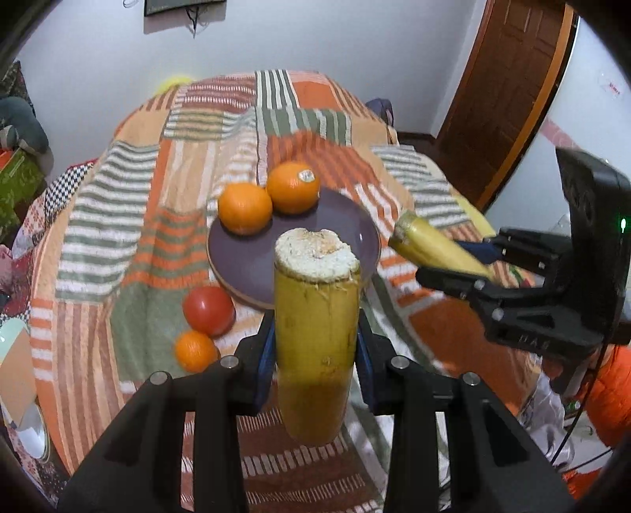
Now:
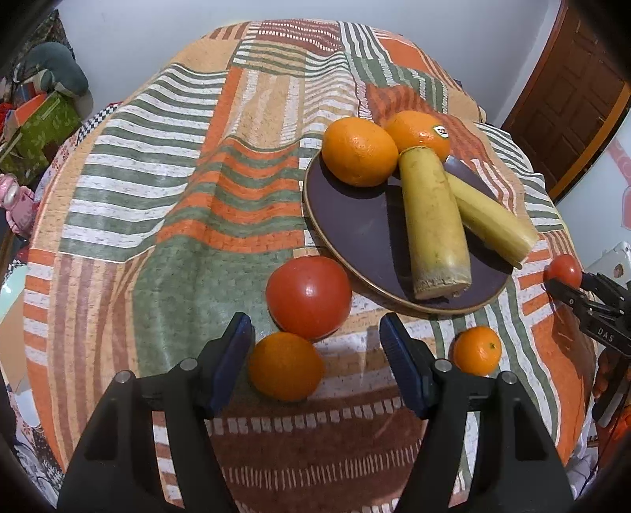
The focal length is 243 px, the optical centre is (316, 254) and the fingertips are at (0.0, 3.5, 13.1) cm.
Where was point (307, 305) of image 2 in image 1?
[201, 313]
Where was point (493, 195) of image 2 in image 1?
[369, 214]
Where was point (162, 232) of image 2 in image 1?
[124, 281]
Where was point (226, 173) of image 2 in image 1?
[160, 236]
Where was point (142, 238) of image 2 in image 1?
[112, 286]
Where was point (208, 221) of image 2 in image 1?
[151, 271]
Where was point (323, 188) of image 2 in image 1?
[220, 240]
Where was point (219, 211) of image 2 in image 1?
[157, 263]
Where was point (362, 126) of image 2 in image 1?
[242, 190]
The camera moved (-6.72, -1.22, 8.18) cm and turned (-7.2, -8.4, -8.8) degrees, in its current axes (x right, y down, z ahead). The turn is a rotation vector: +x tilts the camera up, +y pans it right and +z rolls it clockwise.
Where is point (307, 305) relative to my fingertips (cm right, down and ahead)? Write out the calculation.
Match in image 1: (201, 313)
Lens distortion: too large to triangulate
Depth ≈ 11.2 cm
Right of the camera = (x - centre x) × depth / focal length = (307 - 316) × 11.2 / 243 = -0.4 cm
Down from the camera = (y - centre y) × depth / focal length = (305 - 254) × 11.2 / 243 = 2.4 cm
From the fingertips = (right, down, depth) - fingertips = (-0.4, 2.4, 11.2) - (0.0, 3.5, 13.1) = (-0.4, -1.1, -1.9) cm
Would the fingertips close on that exact spot? maybe
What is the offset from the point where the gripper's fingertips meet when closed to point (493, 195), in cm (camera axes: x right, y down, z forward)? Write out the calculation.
Match in image 1: (369, 214)
Lens distortion: too large to triangulate
Depth ≈ 19.5 cm
Right of the camera ≈ 18.3 cm
Down from the camera ≈ -6.1 cm
From the fingertips = (right, down, depth) - fingertips = (18.3, -6.1, 19.5) - (0.0, 3.5, 13.1) = (18.3, -9.6, 6.4) cm
Would the fingertips close on that exact spot? no
